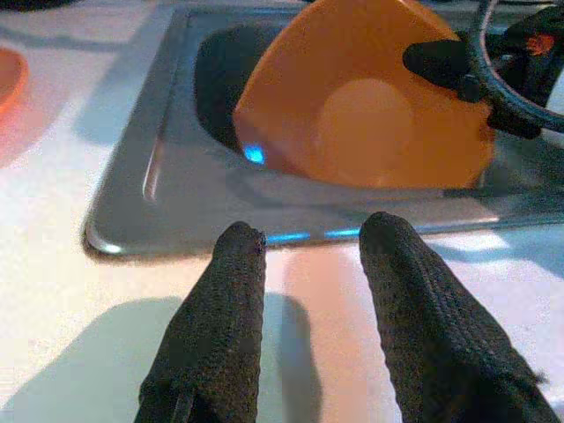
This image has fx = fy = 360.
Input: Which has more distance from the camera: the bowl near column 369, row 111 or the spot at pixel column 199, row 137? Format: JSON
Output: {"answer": "bowl near column 369, row 111"}
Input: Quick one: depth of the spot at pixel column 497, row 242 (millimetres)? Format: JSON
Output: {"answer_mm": 156}
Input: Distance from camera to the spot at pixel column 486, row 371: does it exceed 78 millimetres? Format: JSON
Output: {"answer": false}
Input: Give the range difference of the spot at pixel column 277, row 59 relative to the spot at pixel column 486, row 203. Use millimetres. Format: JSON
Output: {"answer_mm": 99}
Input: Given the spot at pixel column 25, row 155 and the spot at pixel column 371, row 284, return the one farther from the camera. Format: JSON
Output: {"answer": "spot at pixel column 25, row 155"}
